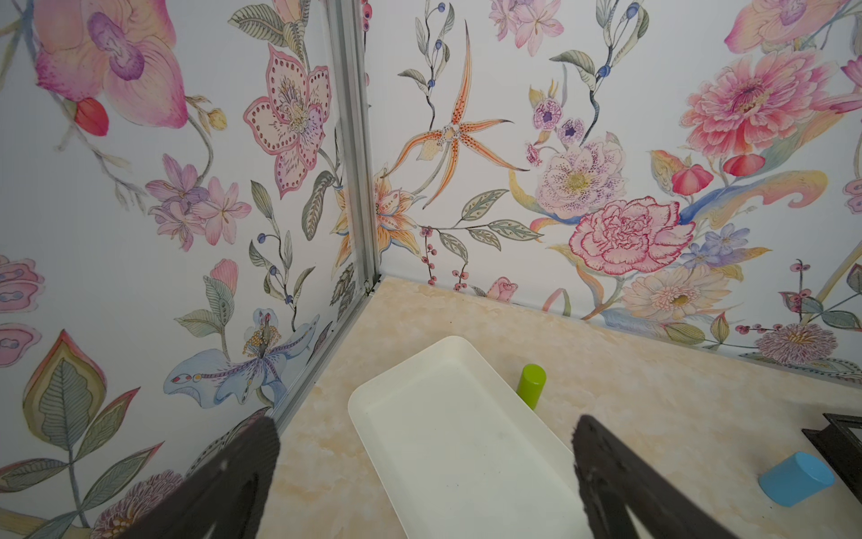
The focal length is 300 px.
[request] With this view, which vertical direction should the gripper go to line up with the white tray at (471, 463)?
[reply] down
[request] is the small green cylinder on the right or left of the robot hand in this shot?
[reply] right
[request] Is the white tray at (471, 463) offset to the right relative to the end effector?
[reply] Yes.
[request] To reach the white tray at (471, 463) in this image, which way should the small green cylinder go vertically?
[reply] down
